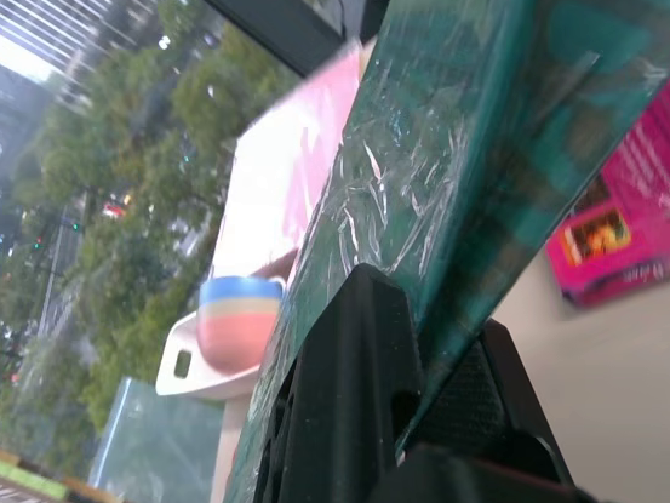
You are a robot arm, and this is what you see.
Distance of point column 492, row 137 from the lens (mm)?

Roughly 86 millimeters.

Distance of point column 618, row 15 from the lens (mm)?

Roughly 73 millimeters.

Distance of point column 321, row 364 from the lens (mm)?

Roughly 71 millimeters.

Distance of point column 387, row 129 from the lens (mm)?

Roughly 140 millimeters.

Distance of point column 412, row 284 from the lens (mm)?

Roughly 85 millimeters.

